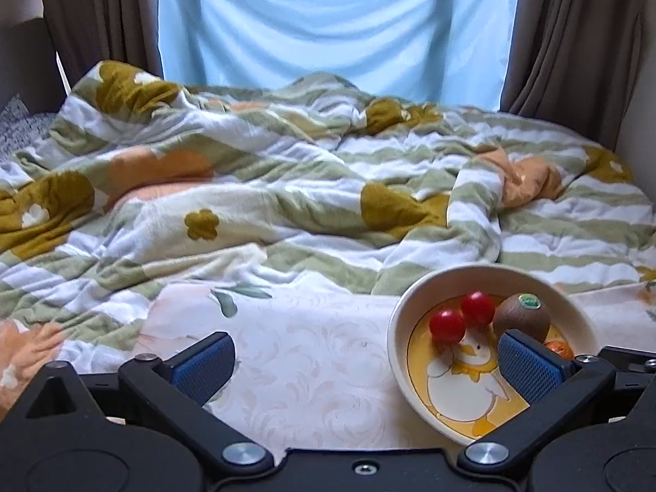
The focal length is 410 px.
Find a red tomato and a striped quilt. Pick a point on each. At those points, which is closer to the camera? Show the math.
Red tomato: at (476, 308), depth ~ 35.2 cm
Striped quilt: at (317, 183), depth ~ 78.6 cm
Depths: 35.2 < 78.6
Closer to the camera: red tomato
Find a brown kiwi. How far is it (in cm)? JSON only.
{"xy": [523, 313], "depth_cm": 32.5}
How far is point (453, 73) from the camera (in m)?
1.39
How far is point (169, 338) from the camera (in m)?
0.33
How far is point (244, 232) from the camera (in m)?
0.70
